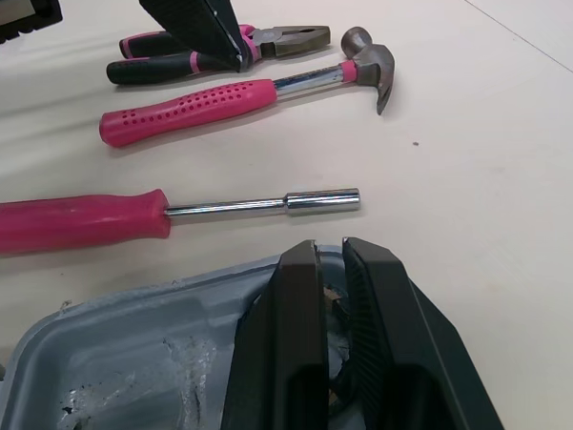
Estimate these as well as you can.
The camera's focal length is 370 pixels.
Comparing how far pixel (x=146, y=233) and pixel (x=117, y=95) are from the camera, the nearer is pixel (x=146, y=233).
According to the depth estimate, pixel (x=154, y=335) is 13.1 centimetres from the camera.
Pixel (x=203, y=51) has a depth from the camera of 12.4 centimetres.
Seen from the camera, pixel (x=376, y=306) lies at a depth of 6.7 centimetres.
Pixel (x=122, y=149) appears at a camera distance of 22.9 centimetres.
